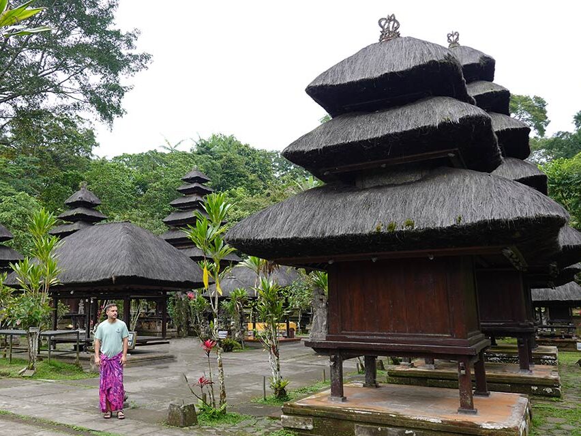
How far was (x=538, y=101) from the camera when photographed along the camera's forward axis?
4444cm

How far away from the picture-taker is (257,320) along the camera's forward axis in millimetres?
22438

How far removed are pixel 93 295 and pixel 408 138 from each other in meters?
12.2

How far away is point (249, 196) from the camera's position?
113ft

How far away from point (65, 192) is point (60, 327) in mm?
11085

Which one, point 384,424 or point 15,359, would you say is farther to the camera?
point 15,359

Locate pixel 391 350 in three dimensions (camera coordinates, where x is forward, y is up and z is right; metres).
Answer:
(6.37, -1.83, 1.39)

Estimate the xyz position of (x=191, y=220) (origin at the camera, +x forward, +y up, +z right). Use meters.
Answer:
(29.45, -0.13, -6.30)

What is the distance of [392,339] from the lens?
254 inches

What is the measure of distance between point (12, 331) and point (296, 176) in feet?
115

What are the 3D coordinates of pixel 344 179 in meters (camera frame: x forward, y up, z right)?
(7.49, 0.63, 0.88)

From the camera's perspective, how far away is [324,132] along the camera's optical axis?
7.34 meters

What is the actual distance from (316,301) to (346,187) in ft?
21.3

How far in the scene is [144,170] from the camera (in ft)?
143

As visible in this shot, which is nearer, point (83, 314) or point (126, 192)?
point (83, 314)

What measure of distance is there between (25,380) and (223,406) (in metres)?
6.46

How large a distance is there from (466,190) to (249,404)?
5306 mm

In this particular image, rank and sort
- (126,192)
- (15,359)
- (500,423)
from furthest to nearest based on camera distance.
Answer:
1. (126,192)
2. (15,359)
3. (500,423)

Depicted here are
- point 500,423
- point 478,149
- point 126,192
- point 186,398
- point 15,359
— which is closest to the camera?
point 500,423

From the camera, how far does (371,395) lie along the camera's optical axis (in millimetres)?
7230

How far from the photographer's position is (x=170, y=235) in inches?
1163

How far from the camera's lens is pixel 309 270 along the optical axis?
26.8 ft
